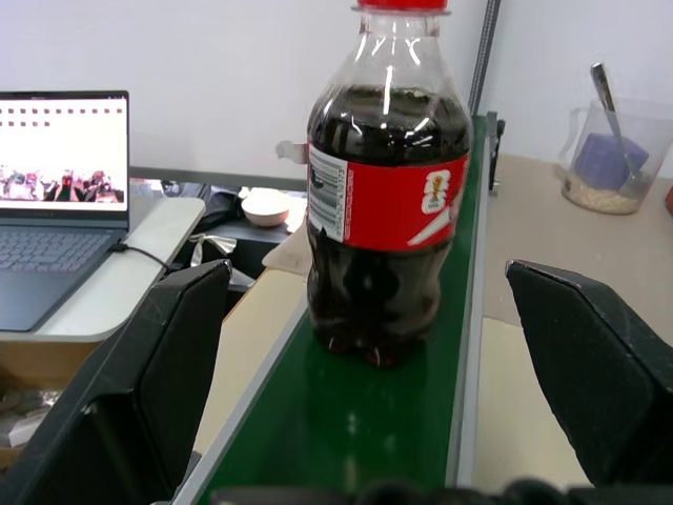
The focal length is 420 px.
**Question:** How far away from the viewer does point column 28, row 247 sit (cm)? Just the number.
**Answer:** 67.2

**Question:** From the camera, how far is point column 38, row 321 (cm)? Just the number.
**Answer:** 51.5

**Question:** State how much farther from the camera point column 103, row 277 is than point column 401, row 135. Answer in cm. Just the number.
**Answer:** 46.2

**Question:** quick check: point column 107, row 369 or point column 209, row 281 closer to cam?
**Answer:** point column 107, row 369

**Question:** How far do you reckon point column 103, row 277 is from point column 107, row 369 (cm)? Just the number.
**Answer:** 62.7

